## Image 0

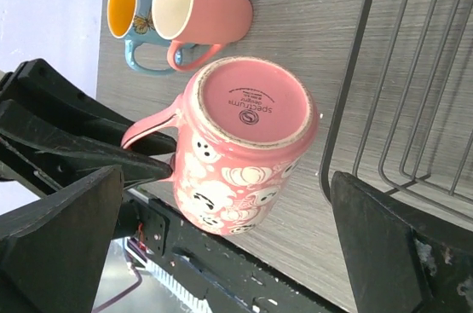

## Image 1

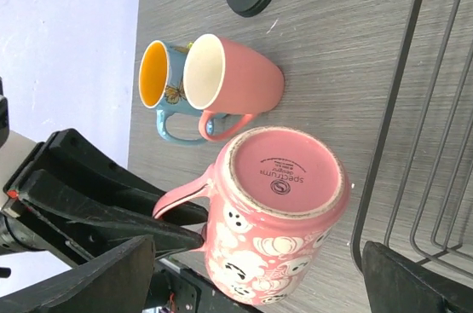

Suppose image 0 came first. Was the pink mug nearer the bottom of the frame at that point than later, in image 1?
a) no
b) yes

a) no

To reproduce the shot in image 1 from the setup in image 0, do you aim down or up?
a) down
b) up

b) up

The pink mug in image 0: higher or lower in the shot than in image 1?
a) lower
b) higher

b) higher

